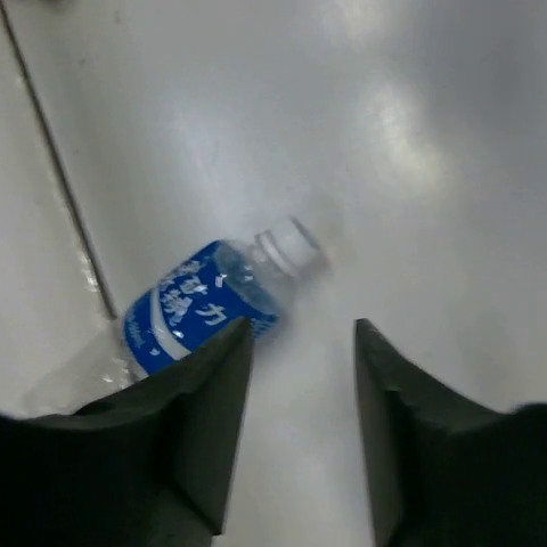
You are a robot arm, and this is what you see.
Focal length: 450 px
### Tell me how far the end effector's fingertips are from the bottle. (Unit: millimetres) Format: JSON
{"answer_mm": 95}

